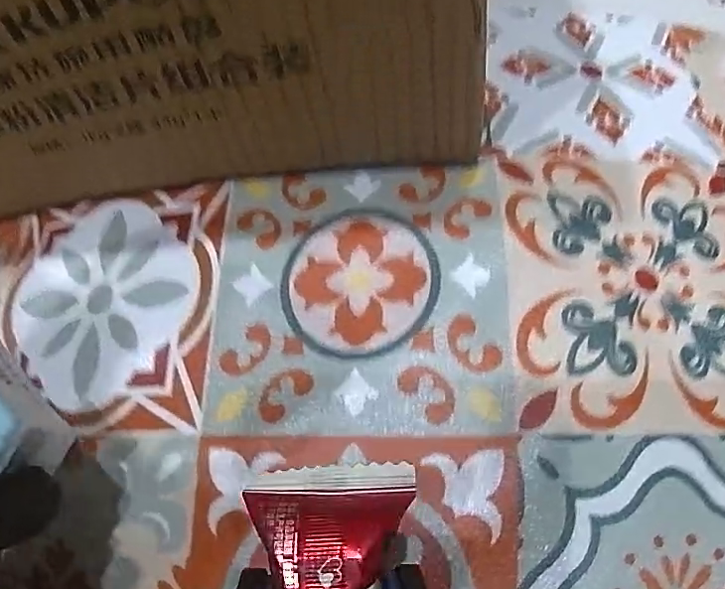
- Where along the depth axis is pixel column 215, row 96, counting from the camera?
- Roughly 17.6 cm.
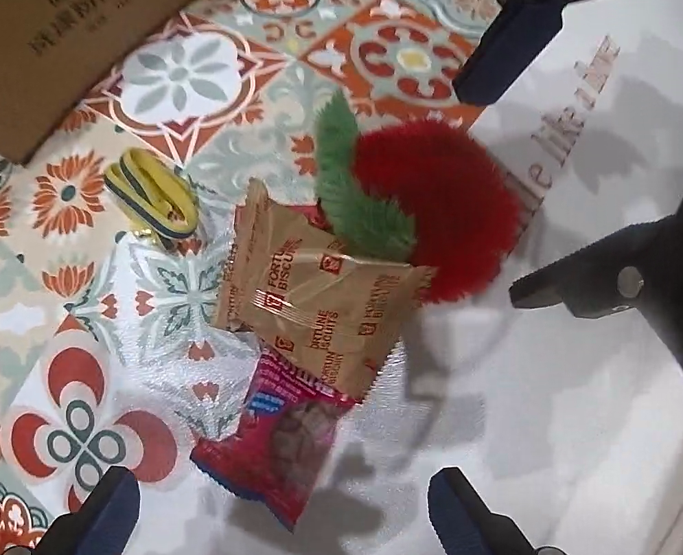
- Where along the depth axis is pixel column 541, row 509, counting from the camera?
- Roughly 17.7 cm.
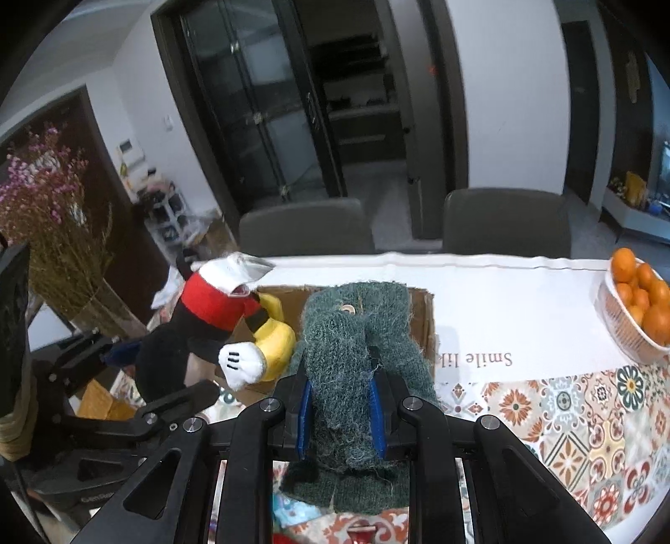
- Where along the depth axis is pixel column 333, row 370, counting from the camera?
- Roughly 9.5 cm.
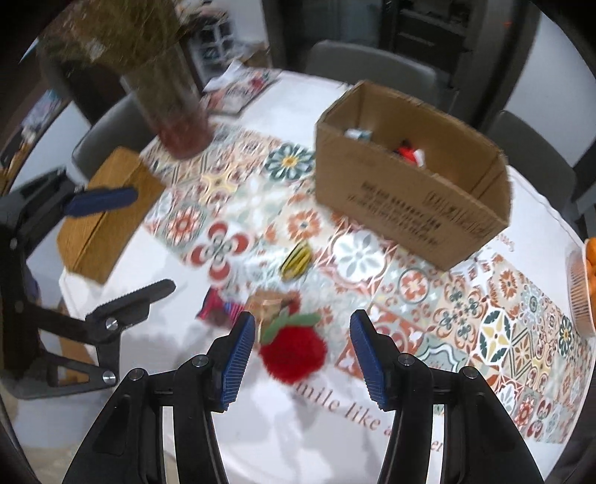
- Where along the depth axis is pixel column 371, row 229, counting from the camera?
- Roughly 32.8 cm.
